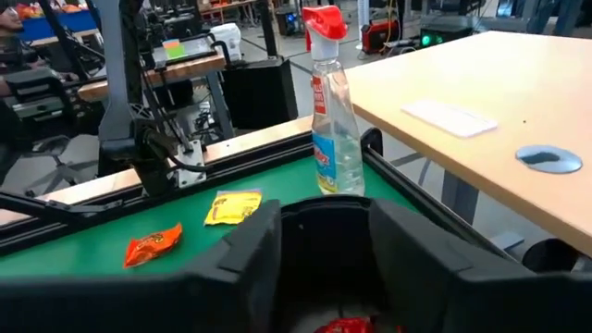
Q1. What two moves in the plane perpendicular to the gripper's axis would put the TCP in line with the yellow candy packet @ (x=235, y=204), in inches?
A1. left by 4.3; down by 7.0

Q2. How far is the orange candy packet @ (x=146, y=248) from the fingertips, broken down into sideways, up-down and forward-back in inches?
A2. left by 8.8; down by 8.0; forward by 10.3

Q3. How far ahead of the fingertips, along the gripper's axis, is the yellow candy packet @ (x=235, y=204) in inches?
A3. 13.6

